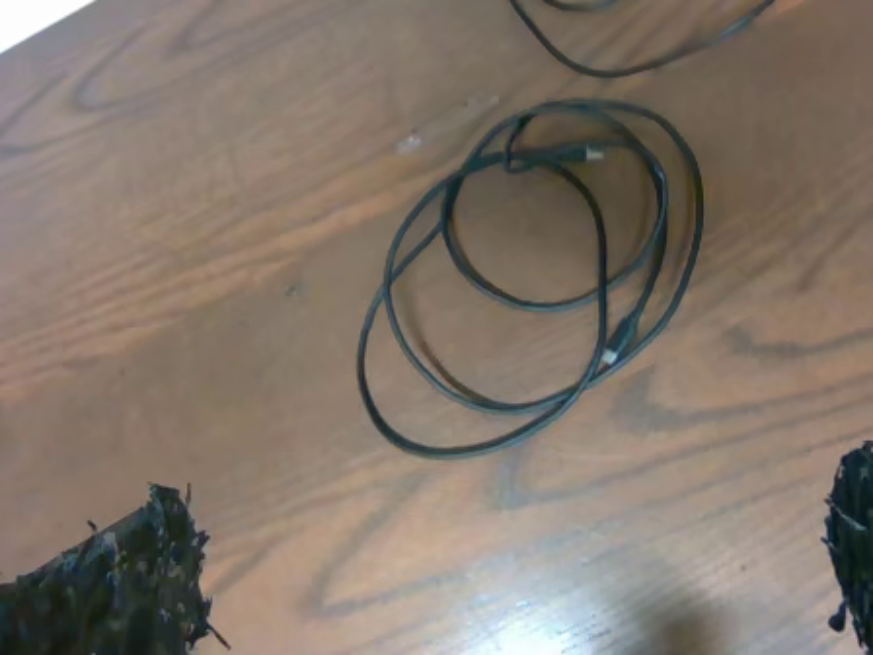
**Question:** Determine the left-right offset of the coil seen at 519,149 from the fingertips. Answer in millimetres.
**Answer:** right 16 millimetres

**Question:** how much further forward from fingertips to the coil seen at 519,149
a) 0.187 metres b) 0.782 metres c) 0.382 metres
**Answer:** c) 0.382 metres

